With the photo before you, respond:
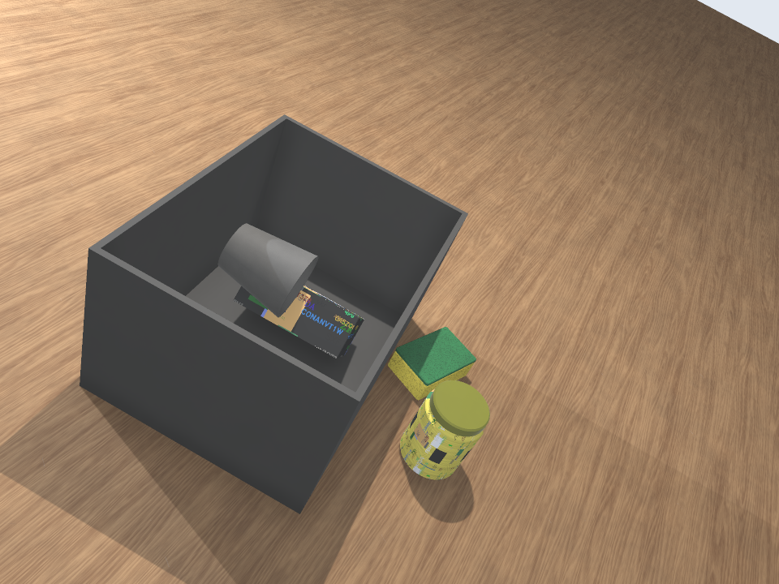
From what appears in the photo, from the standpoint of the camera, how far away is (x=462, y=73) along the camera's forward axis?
1897 mm

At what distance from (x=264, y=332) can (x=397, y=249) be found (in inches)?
9.18

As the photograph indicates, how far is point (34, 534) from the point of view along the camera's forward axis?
0.638 metres

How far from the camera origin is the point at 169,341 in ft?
2.174

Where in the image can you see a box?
[311,319]

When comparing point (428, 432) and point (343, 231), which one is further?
point (343, 231)

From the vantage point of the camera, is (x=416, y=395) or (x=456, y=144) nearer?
(x=416, y=395)

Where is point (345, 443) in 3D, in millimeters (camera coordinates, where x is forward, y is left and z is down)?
(840, 57, 195)

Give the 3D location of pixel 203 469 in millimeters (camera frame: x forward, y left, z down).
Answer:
(747, 213, 203)

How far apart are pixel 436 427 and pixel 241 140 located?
735 mm

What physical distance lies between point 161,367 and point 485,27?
1.973 metres

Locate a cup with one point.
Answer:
(267, 267)

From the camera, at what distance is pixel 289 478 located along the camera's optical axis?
71.8 cm

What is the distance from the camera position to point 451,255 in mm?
1222

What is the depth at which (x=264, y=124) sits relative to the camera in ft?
4.335

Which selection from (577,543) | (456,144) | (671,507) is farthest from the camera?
(456,144)

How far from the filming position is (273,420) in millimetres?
672

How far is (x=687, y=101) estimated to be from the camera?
2500 millimetres

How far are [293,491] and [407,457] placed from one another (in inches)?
6.76
